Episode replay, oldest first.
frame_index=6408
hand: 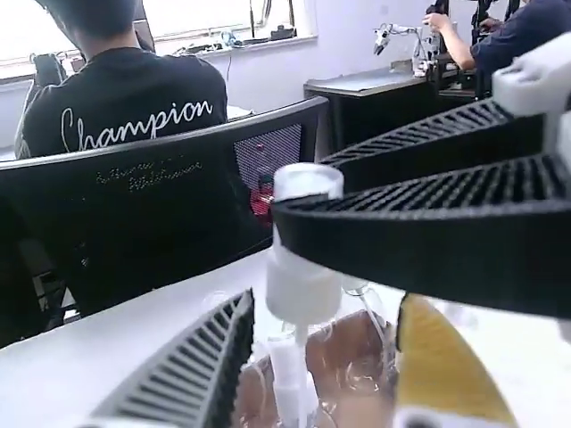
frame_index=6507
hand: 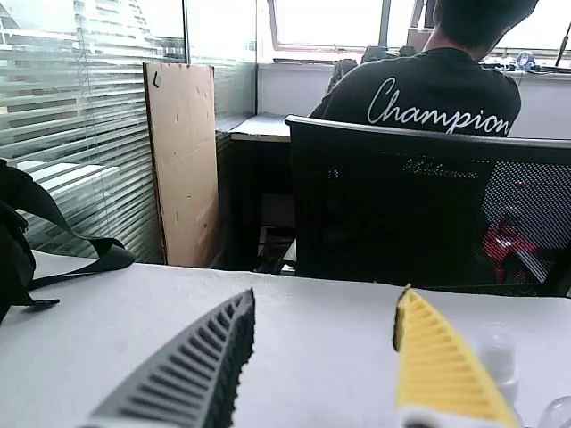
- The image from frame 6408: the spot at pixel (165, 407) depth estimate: 7.9 centimetres.
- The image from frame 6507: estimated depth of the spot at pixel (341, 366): 33.0 centimetres.
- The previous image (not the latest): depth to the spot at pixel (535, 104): 9.2 centimetres.
